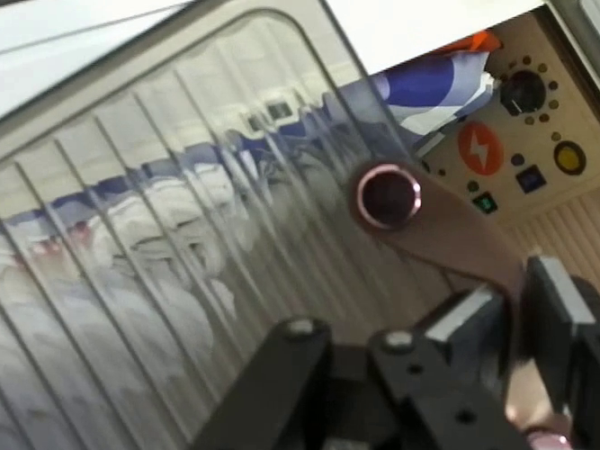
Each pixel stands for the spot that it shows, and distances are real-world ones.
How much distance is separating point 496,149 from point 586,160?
70 mm

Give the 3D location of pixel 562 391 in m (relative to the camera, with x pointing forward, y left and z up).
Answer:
(0.098, -0.041, -0.026)

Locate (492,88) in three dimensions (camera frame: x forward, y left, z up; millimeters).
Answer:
(413, -124, 88)

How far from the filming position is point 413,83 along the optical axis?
35.2 cm

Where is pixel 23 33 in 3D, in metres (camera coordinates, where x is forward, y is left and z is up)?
(0.252, 0.097, 0.068)

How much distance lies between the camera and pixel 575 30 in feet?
1.151

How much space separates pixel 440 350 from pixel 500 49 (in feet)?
1.058

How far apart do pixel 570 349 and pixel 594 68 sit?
28.0 centimetres

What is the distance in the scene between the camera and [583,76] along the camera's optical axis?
1.194ft

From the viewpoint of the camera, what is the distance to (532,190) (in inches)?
17.06

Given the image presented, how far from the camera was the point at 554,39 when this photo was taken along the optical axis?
36.6cm

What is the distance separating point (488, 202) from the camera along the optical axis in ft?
1.556

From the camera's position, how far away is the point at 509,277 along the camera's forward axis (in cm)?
15.3

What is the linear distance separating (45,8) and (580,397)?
23.5 cm

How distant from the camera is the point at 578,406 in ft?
0.308

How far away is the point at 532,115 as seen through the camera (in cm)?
40.4

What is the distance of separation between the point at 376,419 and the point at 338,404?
11 millimetres
